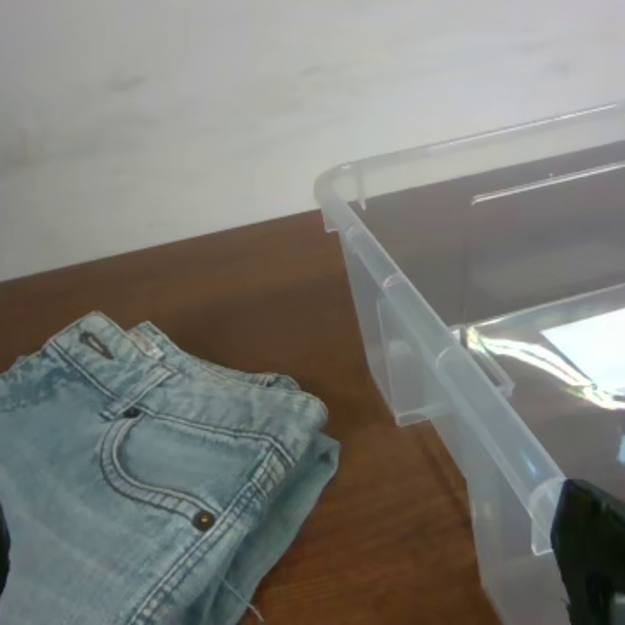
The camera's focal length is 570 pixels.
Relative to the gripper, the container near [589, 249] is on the right.
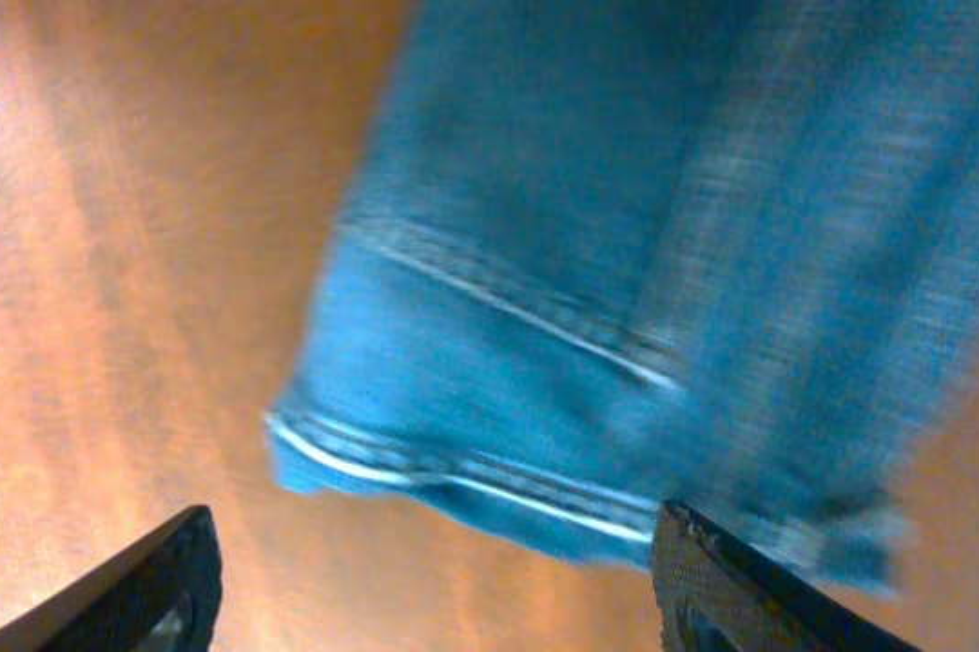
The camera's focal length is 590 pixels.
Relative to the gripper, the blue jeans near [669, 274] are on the right.
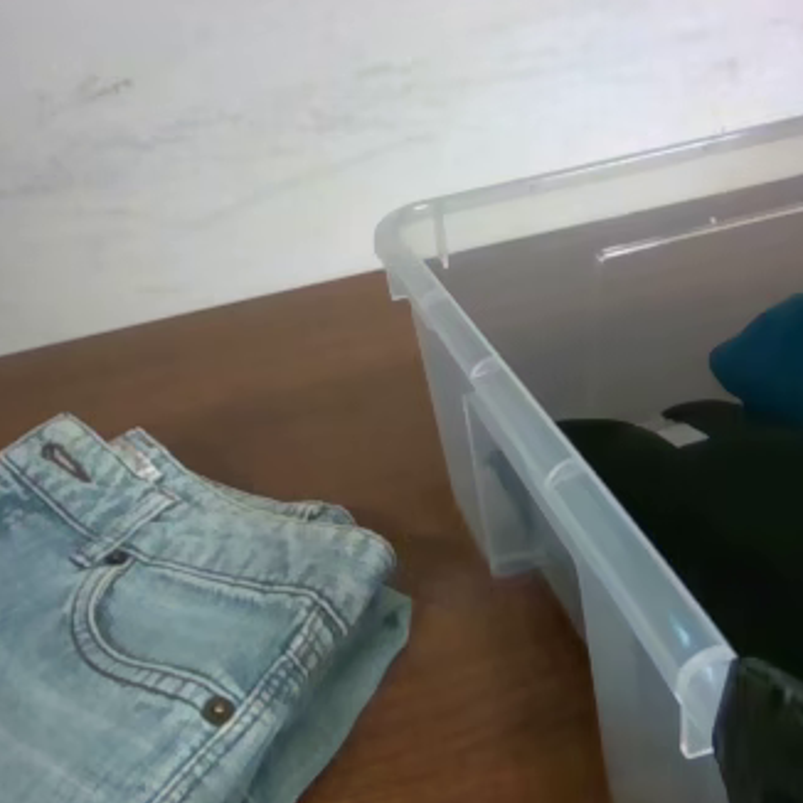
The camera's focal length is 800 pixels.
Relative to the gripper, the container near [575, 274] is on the right.
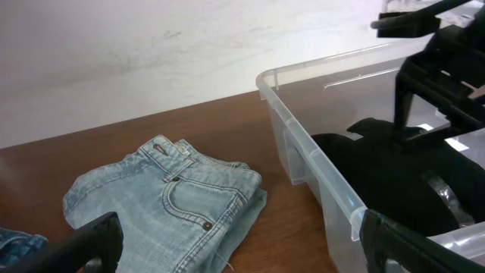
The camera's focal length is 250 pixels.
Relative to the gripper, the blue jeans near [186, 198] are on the left.
